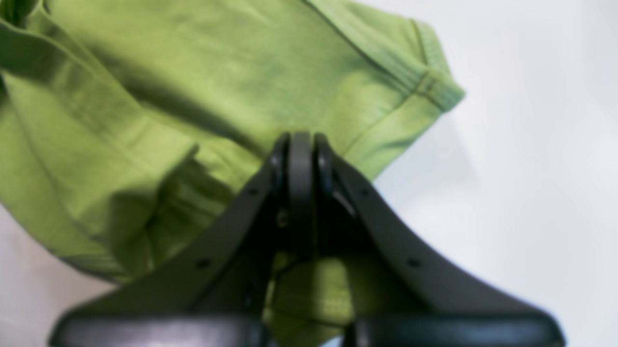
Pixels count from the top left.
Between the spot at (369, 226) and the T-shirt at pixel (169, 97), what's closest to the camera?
That's the spot at (369, 226).
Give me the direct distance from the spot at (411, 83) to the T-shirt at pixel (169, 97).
Best guess: 11 cm.
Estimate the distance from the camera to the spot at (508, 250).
13 cm from the camera.
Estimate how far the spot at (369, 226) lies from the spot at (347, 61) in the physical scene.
I get 9 cm.
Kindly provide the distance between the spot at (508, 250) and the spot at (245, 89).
The distance is about 15 cm.
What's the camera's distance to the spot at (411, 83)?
Somewhere near 12 cm.
